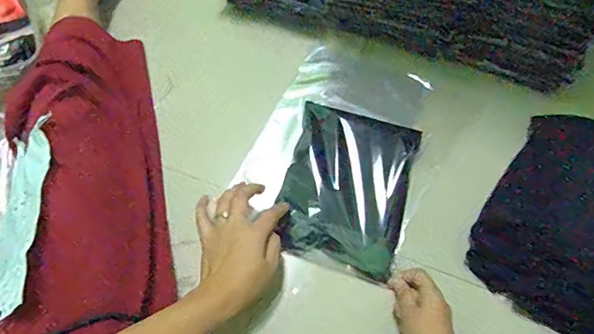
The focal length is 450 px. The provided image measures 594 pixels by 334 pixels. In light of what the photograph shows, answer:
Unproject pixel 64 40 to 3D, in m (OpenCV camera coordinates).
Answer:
(-0.288, -0.157, 0.554)

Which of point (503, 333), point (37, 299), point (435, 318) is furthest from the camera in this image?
point (503, 333)

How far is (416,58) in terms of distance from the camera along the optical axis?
0.601 metres

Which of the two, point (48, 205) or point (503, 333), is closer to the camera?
point (48, 205)

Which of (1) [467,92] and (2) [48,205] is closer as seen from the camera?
(2) [48,205]

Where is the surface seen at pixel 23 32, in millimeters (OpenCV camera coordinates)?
(-368, -181, 602)

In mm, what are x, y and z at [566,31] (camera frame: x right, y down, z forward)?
(322, -161, 534)

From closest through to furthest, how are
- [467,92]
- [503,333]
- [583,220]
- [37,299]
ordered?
[37,299]
[583,220]
[467,92]
[503,333]

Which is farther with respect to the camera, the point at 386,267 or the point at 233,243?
the point at 386,267

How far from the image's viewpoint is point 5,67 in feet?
1.896

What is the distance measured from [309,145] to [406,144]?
0.406ft

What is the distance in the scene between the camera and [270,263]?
46.6cm

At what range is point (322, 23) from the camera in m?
0.620

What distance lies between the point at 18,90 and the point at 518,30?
2.034 ft

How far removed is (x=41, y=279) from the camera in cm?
39.7

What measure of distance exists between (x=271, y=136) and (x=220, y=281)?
0.221 m

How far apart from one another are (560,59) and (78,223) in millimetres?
588

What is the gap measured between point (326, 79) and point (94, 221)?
1.130 ft

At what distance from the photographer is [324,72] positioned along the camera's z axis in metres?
0.620

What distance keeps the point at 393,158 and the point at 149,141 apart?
31.7 centimetres

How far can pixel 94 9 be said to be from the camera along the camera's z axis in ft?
2.033

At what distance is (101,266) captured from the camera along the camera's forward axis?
44.9cm

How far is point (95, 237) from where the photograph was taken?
462 millimetres
